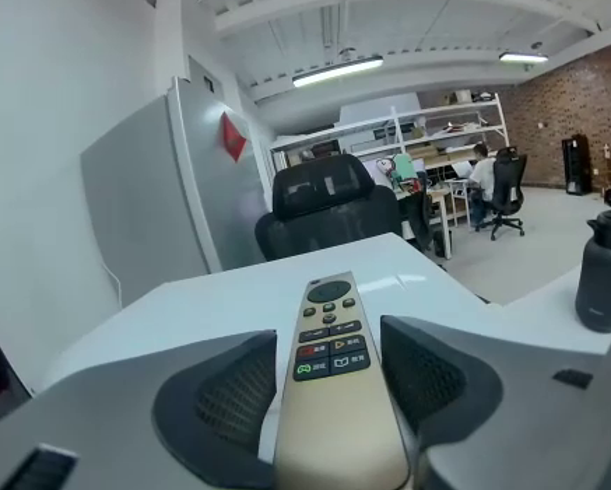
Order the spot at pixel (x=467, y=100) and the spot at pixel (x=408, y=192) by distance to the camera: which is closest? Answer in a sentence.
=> When the spot at pixel (x=467, y=100) and the spot at pixel (x=408, y=192) are compared by distance to the camera, the closer is the spot at pixel (x=408, y=192).
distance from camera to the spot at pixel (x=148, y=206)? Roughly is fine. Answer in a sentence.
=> From the lens, the spot at pixel (x=148, y=206) is about 2 feet away.
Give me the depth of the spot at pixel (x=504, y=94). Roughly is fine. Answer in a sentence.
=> The spot at pixel (x=504, y=94) is at a depth of 9 feet.
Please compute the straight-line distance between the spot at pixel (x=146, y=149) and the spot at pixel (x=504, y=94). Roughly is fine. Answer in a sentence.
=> From the spot at pixel (x=146, y=149) to the spot at pixel (x=504, y=94) it is 21 feet.
